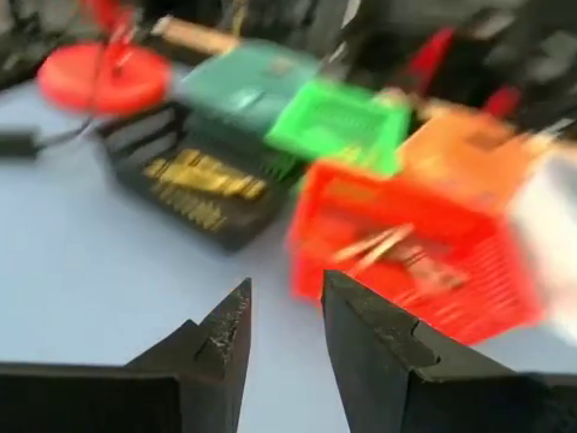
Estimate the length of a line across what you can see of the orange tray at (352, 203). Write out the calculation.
Actual size ~ 15.5 cm
Opposite edges: (293, 221), (532, 289)
Size in pixels = sqrt((532 - 293)**2 + (289 - 221)**2) = 248 px
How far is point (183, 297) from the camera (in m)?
0.267
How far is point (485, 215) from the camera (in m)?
0.302
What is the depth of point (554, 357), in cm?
28.0
